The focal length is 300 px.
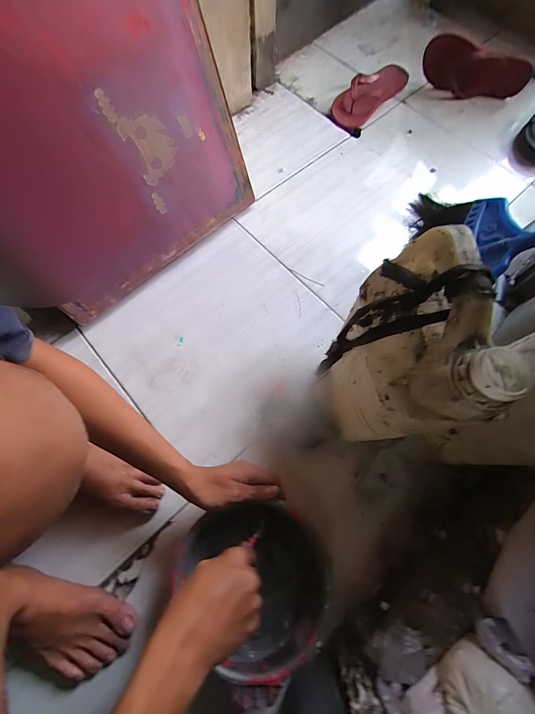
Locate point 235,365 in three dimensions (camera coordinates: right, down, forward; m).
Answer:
(-0.061, 0.016, 0.559)

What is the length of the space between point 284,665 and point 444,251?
0.485 metres

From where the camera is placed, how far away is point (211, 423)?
0.517 m

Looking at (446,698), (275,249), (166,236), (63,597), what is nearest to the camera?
(446,698)

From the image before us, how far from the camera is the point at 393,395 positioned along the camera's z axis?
28.2 cm

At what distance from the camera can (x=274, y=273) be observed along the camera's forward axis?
2.039ft

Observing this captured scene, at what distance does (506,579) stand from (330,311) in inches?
17.71

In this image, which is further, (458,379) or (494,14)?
(494,14)

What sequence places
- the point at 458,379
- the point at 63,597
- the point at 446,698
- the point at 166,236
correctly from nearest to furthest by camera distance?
the point at 458,379, the point at 446,698, the point at 63,597, the point at 166,236

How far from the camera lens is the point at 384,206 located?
0.678 meters

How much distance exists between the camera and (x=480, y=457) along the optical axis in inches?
15.81

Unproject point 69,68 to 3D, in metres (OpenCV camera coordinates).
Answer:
(-0.252, -0.368, 0.376)

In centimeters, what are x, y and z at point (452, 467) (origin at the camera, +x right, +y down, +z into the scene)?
(30.3, 18.1, 48.4)

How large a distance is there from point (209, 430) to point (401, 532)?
1.124 feet

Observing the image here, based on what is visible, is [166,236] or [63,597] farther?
[166,236]

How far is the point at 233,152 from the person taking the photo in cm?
57.1

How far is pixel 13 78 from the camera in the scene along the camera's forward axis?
401 mm

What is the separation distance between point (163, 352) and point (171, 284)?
0.145m

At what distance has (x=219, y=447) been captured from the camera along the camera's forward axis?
0.506m

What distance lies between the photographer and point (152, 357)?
0.564m

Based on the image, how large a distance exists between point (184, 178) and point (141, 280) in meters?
0.205

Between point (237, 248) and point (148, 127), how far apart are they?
9.82 inches

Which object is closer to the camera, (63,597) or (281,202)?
(63,597)
